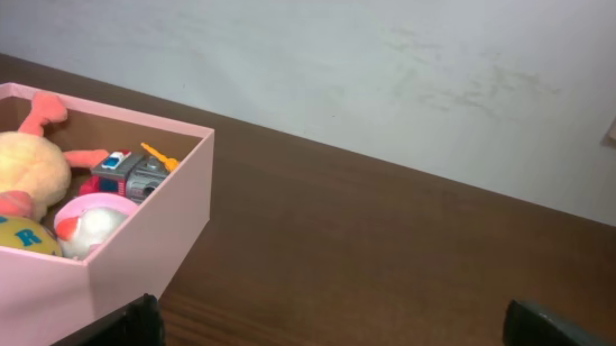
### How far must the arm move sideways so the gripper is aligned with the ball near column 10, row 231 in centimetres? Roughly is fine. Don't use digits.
Left: twenty centimetres.

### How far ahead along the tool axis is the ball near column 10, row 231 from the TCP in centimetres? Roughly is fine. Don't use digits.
Eleven centimetres.

